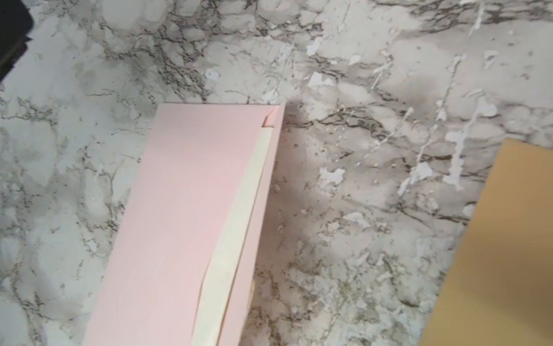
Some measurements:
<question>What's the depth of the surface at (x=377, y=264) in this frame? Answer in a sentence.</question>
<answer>Relative to the camera, the surface at (x=377, y=264) sits at a depth of 15.9 centimetres.</answer>
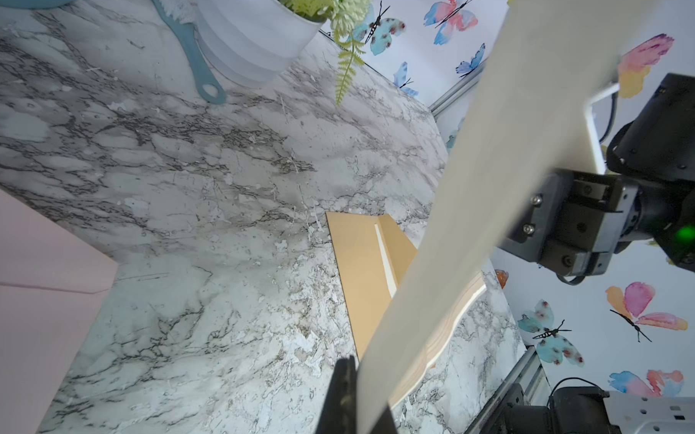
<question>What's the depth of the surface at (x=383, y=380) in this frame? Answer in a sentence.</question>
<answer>Relative to the camera, the surface at (x=383, y=380) sits at a depth of 7.2 centimetres.</answer>
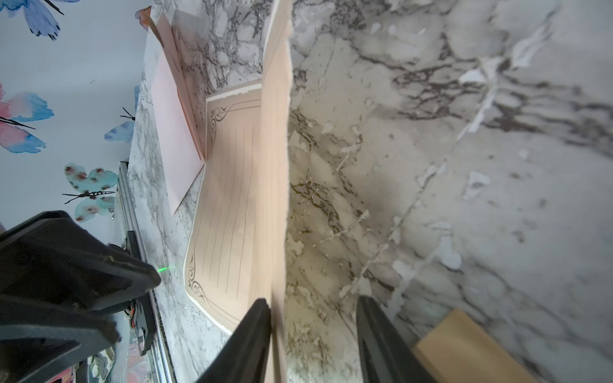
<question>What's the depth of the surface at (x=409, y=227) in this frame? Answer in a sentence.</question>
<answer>Relative to the camera, the surface at (x=409, y=227) sits at a depth of 8.8 centimetres.</answer>
